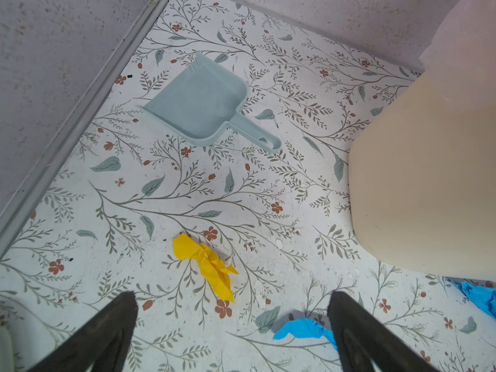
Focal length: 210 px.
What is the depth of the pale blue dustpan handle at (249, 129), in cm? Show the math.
Actual size ~ 8.1 cm
Endpoints: (231, 118), (279, 149)
Size in pixels = sqrt((279 - 231)**2 + (149 - 118)**2) = 57 px
Depth = focal length * actual size / size in pixels = 210 * 8.1 / 57 = 29.8 cm
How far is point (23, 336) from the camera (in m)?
0.198
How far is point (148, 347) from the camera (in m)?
0.208
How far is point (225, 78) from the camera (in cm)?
32.5
